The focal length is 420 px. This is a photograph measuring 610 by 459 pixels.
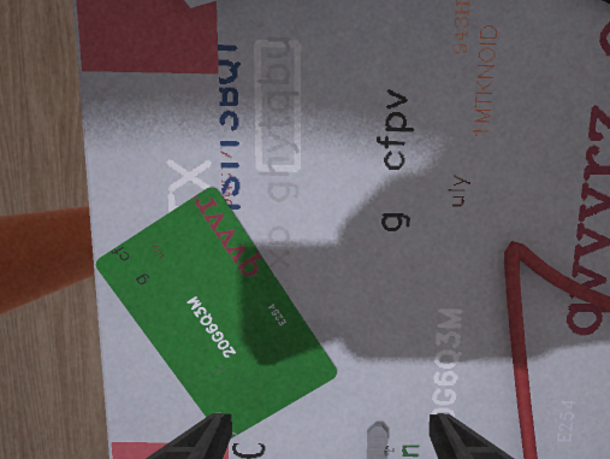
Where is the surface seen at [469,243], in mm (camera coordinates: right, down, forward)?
(61, 5, 153)

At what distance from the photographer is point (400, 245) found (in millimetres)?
155

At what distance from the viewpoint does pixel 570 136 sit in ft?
0.482

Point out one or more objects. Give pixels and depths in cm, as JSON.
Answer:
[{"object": "card", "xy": [217, 312], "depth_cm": 16.1}]

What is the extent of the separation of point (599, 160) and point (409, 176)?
6.8cm

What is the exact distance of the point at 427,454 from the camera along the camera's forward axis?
0.164m

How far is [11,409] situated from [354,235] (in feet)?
3.856

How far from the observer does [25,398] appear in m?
1.002

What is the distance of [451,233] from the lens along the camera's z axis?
153mm

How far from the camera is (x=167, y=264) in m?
0.159

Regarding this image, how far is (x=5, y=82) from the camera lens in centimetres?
91.9

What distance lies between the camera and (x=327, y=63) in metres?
0.149

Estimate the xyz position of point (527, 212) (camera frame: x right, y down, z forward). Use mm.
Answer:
(82, -6, 151)
